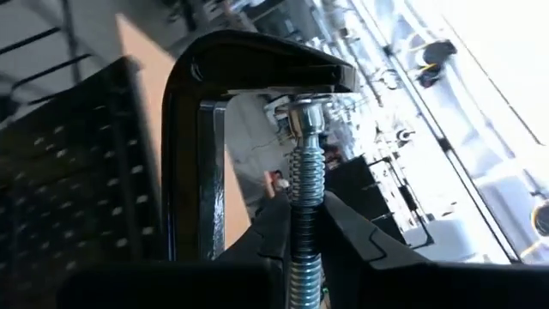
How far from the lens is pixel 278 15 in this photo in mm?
4087

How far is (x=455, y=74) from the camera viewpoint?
3345mm

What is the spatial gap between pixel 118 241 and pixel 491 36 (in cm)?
412.4

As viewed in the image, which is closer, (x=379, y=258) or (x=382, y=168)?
(x=379, y=258)

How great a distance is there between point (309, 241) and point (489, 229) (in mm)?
3640

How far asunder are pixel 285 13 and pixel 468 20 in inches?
94.27

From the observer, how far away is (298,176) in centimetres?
9.2

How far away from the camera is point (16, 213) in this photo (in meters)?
0.263

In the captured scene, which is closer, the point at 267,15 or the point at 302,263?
the point at 302,263

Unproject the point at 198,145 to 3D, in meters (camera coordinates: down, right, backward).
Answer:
(-0.004, -0.029, -0.104)

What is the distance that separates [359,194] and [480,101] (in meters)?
1.760

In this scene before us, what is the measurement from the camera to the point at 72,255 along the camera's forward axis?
0.233m

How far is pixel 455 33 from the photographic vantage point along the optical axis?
10.935 feet

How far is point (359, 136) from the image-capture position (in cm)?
376.6

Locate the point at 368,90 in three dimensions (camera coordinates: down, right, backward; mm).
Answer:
(-904, 1287, -3840)

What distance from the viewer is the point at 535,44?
9.386 feet

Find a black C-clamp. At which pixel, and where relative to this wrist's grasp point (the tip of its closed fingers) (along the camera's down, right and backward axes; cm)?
(222, 86), offset (-4.4, -3.0, 0.8)

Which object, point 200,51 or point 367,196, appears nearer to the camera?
point 200,51
